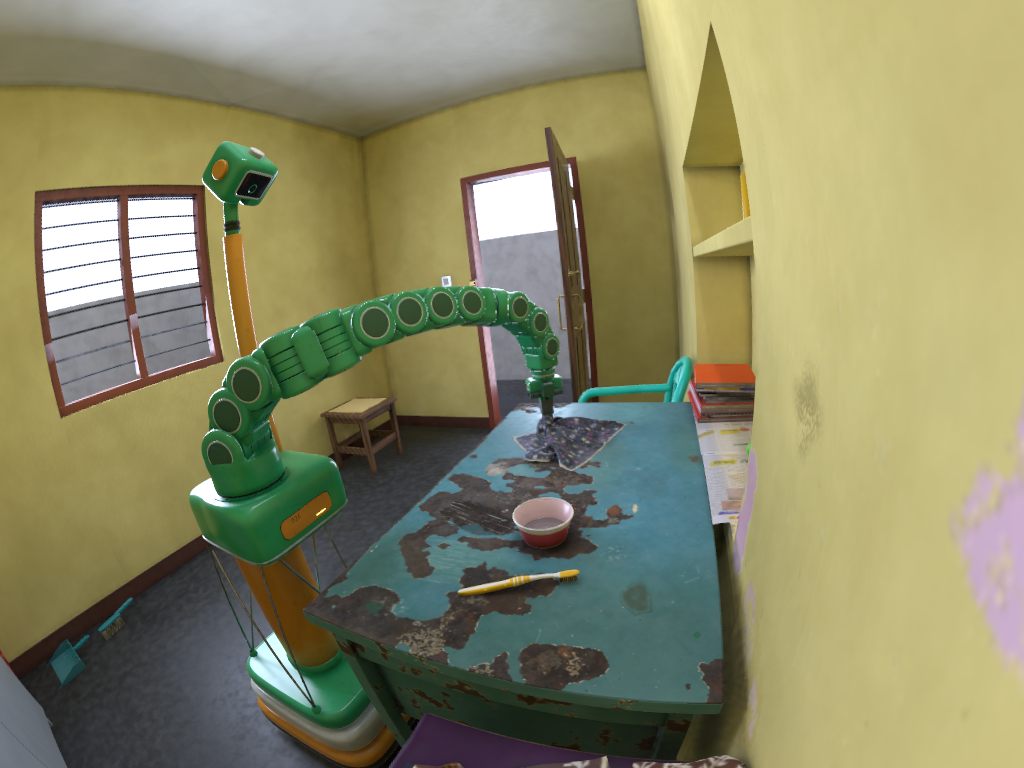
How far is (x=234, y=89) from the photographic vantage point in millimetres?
1676

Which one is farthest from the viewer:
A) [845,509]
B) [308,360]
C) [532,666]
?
[308,360]

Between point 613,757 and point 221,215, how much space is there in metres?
2.914

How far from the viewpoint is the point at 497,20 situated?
1646mm

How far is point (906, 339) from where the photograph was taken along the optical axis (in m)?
0.134

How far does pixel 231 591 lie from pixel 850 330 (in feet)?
7.562

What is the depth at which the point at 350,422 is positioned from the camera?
8.945 feet

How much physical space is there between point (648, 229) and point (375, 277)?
2.303 metres

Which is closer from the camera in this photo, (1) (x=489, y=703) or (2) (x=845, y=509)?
(2) (x=845, y=509)

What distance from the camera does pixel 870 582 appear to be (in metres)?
0.148

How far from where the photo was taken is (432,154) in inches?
116.56

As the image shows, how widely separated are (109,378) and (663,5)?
412.4cm

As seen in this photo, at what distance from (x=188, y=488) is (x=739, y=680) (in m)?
2.553

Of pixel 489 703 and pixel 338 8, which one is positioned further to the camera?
pixel 338 8

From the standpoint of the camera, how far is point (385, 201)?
10.543 feet

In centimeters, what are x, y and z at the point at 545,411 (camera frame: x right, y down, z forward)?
(9.5, 7.8, 117.6)

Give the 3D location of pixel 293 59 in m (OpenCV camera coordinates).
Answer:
(-1.235, -1.834, 1.605)

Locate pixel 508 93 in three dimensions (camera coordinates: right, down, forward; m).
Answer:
(-0.027, -2.210, 2.623)

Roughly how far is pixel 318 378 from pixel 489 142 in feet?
9.125

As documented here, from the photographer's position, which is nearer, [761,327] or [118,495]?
[761,327]

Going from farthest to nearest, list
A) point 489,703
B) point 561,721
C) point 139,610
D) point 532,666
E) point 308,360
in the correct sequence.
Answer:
point 139,610, point 308,360, point 489,703, point 561,721, point 532,666

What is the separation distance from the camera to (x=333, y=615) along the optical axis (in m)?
0.523

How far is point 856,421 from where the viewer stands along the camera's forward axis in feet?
0.634
